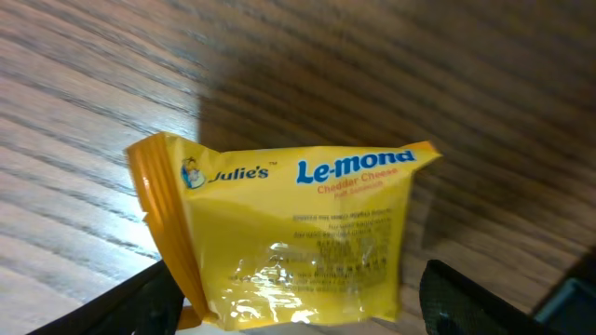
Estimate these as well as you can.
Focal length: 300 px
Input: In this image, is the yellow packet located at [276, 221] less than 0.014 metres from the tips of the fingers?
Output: No.
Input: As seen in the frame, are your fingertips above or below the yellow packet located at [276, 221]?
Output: Below.
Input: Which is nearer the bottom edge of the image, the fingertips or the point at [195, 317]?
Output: The point at [195, 317].
